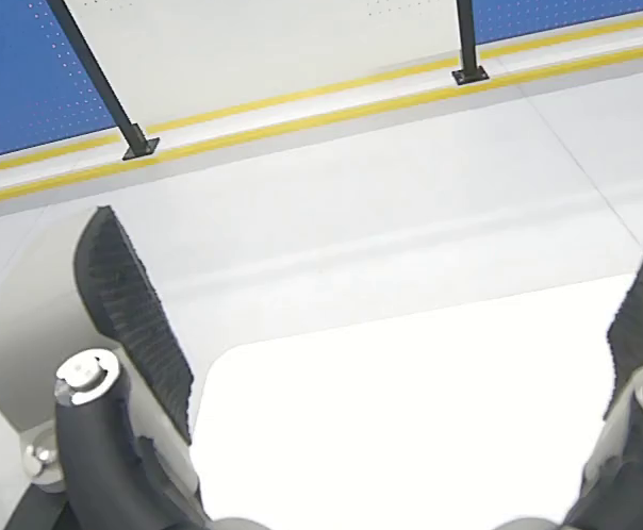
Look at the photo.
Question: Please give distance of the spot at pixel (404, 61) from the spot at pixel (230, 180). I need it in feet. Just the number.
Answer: 2.8

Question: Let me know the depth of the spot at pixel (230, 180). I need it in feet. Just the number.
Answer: 6.3

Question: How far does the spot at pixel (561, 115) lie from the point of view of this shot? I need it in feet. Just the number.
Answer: 5.4

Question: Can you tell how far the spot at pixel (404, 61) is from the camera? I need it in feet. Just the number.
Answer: 6.7

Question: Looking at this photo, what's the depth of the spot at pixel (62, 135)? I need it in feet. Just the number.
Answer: 7.7

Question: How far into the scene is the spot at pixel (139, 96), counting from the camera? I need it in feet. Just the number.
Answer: 7.2

